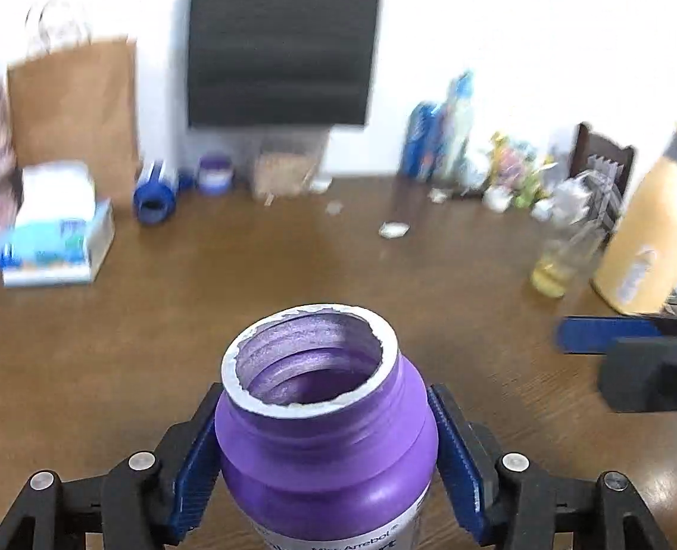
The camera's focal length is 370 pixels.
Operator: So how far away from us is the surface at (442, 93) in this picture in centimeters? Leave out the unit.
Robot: 68.3
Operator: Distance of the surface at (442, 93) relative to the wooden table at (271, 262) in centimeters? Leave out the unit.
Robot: 54.0
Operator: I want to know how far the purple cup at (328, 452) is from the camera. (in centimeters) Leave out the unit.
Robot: 7.2
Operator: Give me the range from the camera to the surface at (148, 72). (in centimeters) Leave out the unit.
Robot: 44.7
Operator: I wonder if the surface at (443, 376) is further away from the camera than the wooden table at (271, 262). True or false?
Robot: false
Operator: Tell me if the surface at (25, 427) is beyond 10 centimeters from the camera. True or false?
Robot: true
